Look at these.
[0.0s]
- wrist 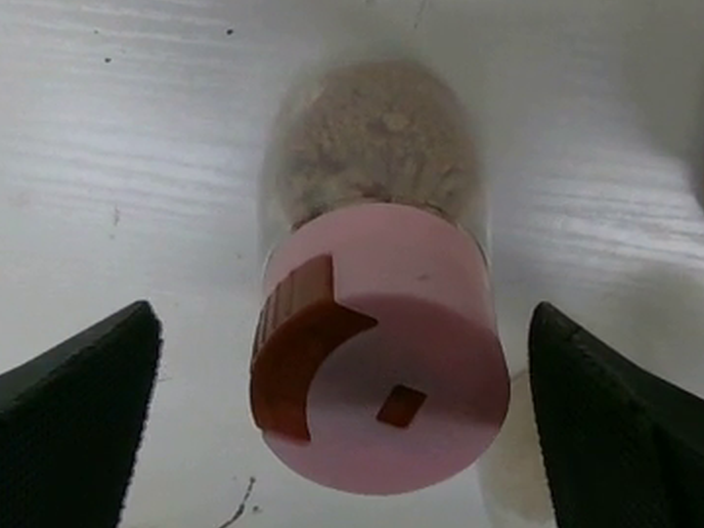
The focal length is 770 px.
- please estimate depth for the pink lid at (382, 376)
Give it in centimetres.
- 13.3 centimetres
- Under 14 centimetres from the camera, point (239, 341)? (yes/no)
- No
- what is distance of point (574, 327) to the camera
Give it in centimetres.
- 12.8 centimetres
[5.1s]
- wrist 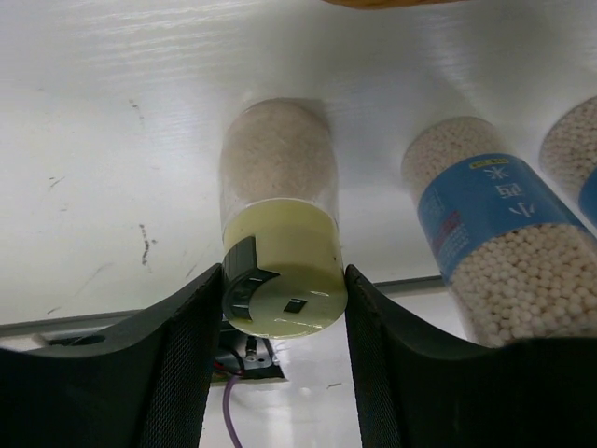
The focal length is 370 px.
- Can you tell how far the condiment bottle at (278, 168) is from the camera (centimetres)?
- 15.5 centimetres
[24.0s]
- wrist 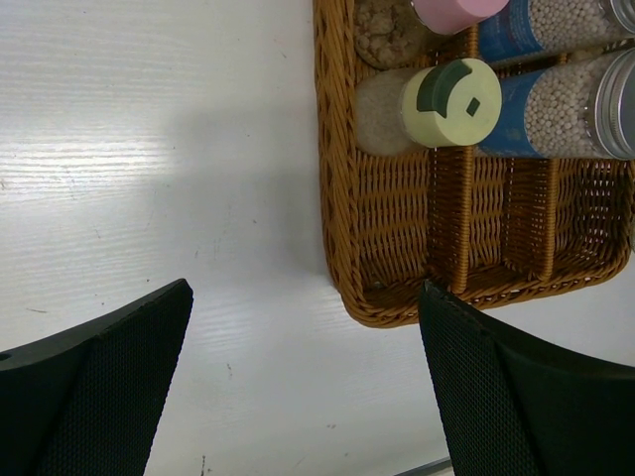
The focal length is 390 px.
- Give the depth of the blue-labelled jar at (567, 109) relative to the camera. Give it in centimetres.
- 22.1 centimetres
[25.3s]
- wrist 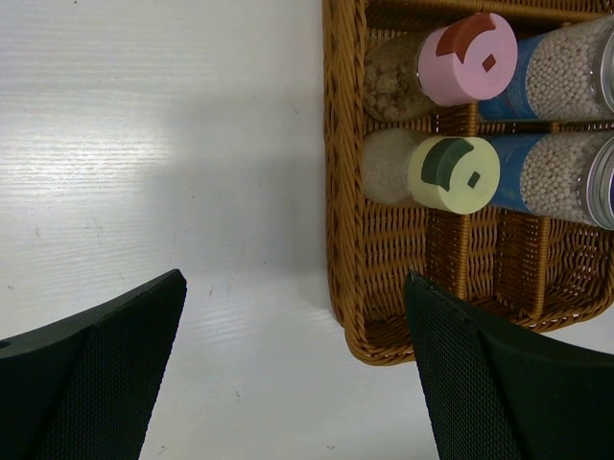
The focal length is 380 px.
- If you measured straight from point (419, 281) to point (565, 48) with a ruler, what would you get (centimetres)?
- 19.3 centimetres
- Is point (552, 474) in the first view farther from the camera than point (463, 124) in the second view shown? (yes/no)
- No
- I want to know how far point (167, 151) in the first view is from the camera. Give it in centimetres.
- 22.7 centimetres
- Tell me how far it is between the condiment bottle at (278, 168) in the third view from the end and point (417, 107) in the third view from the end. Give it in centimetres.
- 9.3 centimetres
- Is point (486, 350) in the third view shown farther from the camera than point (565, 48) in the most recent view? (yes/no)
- No
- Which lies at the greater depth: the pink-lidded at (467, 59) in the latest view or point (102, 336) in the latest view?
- The pink-lidded at (467, 59) in the latest view
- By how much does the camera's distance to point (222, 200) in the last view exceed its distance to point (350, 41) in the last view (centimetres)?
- 5.7 centimetres
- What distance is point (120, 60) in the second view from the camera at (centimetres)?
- 17.6 centimetres
